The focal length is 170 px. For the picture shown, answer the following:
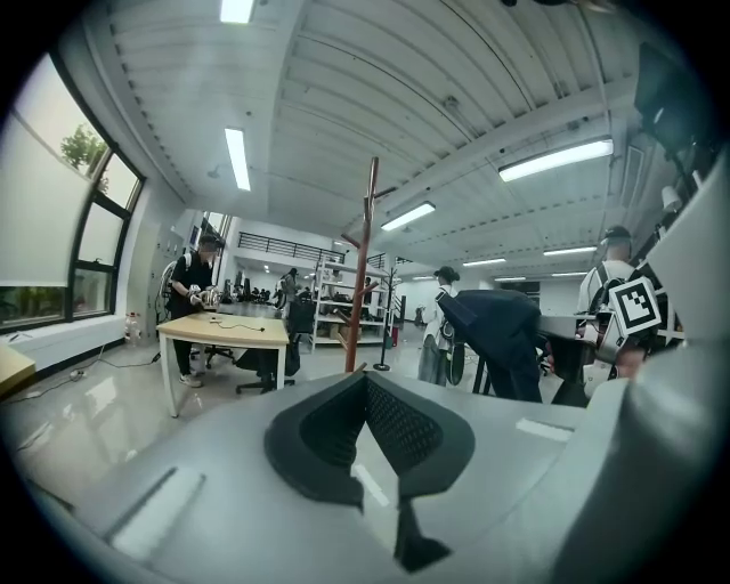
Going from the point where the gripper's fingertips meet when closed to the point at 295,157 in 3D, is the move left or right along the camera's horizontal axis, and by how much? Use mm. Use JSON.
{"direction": "left", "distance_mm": 898}

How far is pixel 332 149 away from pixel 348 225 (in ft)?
7.105

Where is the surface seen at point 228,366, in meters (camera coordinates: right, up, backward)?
(-1.791, -1.018, -1.832)

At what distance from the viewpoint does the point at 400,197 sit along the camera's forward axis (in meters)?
2.361

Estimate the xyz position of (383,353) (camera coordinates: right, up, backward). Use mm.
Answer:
(335, -1044, -2746)

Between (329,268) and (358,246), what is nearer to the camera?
(358,246)

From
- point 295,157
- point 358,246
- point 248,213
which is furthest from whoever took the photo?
point 248,213

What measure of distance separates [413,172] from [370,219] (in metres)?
2.005

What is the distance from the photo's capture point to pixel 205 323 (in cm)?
112.0

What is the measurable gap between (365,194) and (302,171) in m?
1.050

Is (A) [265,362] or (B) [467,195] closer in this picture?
(A) [265,362]

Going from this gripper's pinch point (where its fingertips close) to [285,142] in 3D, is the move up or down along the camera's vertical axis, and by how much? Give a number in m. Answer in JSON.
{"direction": "up", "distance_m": 1.824}

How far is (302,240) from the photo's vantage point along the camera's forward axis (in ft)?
17.561

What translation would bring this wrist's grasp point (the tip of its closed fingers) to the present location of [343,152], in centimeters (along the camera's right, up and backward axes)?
(-24.7, 173.6, -164.9)

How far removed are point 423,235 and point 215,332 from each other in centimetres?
409.9

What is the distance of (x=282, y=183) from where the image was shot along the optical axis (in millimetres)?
2397

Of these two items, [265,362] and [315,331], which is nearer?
[265,362]

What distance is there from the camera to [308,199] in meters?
2.878

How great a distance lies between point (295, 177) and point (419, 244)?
11.109 ft

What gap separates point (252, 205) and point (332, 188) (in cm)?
190.7

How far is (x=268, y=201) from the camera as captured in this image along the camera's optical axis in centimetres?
289.3

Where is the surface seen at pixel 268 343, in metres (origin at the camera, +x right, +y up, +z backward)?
(-0.686, -0.389, -1.124)

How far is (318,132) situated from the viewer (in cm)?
146.6

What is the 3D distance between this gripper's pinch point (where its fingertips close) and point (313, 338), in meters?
3.408

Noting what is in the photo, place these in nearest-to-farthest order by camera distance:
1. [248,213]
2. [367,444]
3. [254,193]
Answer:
[367,444] → [254,193] → [248,213]

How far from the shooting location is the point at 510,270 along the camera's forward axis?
468.9 centimetres

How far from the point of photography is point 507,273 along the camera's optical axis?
477.3cm
